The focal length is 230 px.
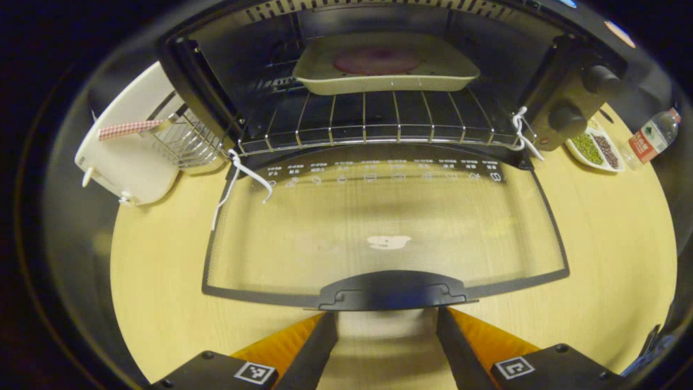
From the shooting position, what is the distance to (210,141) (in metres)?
0.205

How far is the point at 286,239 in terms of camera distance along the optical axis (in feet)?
0.574

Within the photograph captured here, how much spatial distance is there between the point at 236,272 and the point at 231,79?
0.185 m

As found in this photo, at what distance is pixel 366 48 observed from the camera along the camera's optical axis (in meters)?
0.195

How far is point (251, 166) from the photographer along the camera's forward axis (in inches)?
7.37

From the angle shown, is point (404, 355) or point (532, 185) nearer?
point (404, 355)

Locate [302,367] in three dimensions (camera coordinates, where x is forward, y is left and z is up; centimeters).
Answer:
(7.3, 2.5, -8.7)

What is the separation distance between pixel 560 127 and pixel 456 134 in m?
0.101

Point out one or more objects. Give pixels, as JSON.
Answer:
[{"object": "beige rectangular tray", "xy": [386, 74]}, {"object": "pale wooden table", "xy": [161, 289]}, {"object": "black electric oven", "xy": [562, 92]}, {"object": "small wire basket", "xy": [188, 143]}, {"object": "wire rack", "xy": [365, 120]}, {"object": "white toaster", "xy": [122, 148]}]

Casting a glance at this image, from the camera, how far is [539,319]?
107 millimetres

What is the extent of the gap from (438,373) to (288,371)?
0.381 ft

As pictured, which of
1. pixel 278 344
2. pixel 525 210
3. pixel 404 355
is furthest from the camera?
pixel 525 210

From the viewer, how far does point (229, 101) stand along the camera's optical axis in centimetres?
15.7

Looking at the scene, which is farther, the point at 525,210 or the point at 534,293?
the point at 525,210

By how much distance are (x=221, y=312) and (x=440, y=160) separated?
0.257 metres

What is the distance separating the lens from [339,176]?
0.195 metres

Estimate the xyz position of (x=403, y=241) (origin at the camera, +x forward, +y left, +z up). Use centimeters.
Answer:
(15.9, -4.2, -3.9)

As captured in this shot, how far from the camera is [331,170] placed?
0.655 feet
